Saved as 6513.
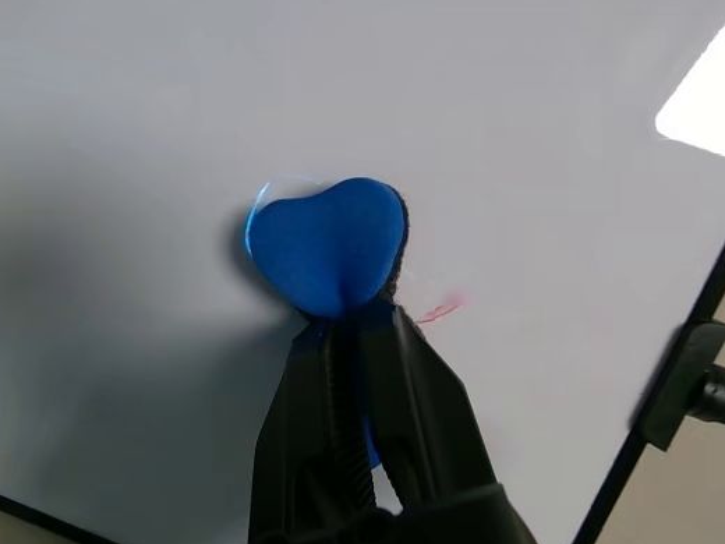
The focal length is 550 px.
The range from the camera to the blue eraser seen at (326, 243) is 132 mm.
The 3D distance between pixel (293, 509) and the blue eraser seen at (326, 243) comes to 67 mm.
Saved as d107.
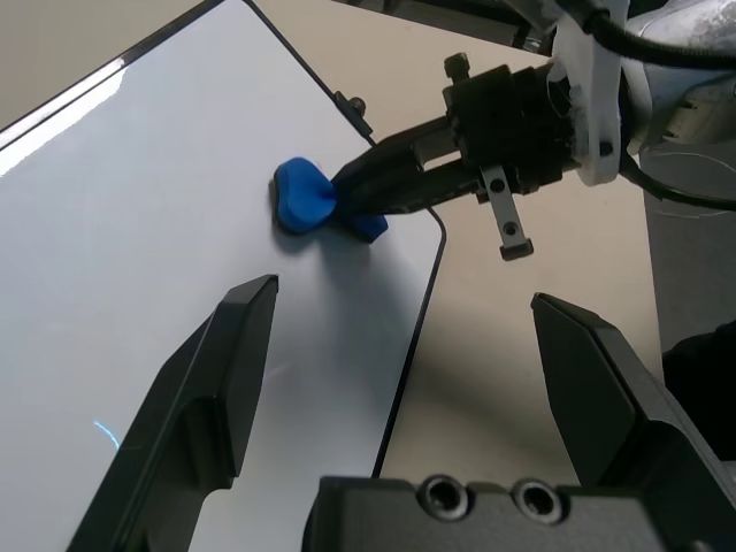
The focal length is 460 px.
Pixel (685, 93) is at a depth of 196 mm.
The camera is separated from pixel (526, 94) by 214 mm.
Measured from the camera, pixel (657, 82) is 197 mm away.
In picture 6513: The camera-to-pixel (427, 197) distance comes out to 163 mm.
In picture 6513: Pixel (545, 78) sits 159 mm from the camera.
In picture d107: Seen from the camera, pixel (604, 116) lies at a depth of 194 mm.
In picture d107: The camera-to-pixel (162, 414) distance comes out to 73 mm.
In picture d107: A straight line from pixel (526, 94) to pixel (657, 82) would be 54 mm long.
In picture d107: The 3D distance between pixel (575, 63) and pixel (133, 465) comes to 215 mm.
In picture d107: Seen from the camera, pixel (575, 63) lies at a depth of 194 mm.
